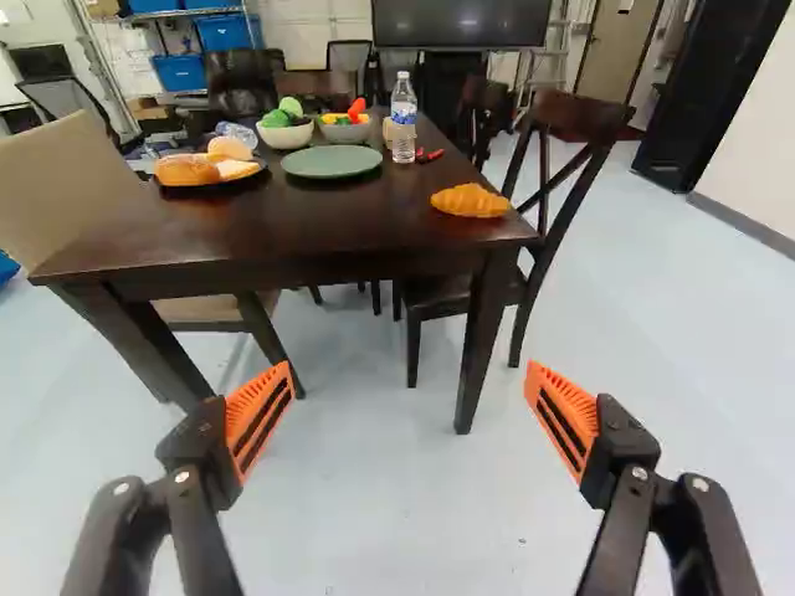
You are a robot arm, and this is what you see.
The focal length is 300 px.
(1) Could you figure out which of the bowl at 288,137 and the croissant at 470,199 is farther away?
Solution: the bowl
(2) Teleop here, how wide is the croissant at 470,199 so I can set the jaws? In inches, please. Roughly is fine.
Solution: 2 in
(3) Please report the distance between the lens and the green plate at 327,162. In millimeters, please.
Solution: 767 mm
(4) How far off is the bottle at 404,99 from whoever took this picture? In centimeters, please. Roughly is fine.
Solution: 68 cm
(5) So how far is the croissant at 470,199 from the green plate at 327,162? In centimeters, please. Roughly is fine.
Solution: 45 cm
